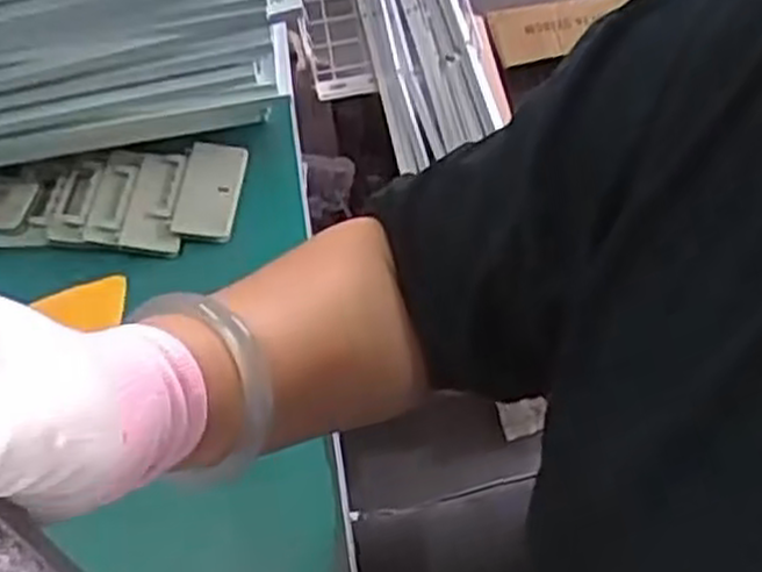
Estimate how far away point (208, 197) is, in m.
0.679
